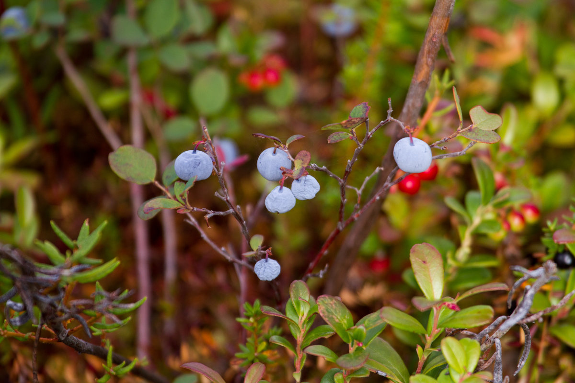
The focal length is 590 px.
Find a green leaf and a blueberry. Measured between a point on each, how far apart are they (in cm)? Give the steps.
Green leaf: at (428, 270), depth ≈ 14.3 cm
Blueberry: at (193, 165), depth ≈ 13.5 cm
Difference in the image plane ≈ 6.1 cm
Depth difference = 14.3 - 13.5 = 0.8 cm
Straight-line distance = √(difference in the image plane² + depth difference²) = √(6.1² + 0.8²) = 6.2 cm
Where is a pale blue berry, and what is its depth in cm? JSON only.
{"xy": [412, 155], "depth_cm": 13.1}
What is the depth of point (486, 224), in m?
0.178
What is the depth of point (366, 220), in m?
0.176
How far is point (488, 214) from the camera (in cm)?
18.2
